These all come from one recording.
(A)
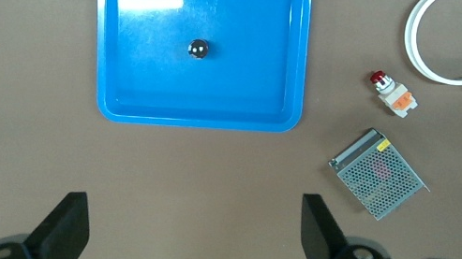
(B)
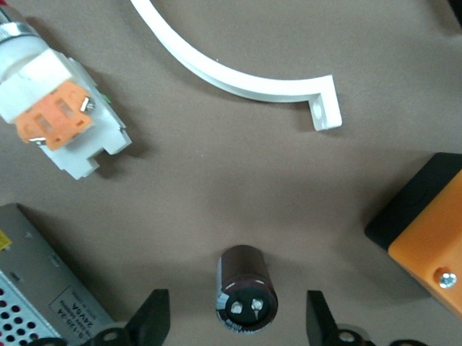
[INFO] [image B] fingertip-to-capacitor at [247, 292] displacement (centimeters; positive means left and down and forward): [-1, -2, -2]
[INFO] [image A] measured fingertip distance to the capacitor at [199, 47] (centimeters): 40
